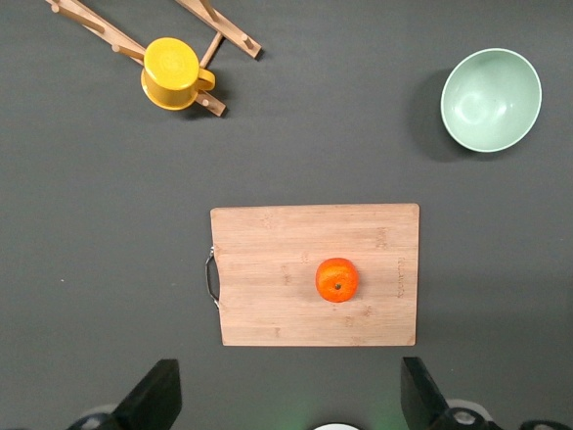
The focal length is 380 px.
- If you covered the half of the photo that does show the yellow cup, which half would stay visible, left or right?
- right
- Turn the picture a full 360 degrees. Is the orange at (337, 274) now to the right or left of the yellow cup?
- right
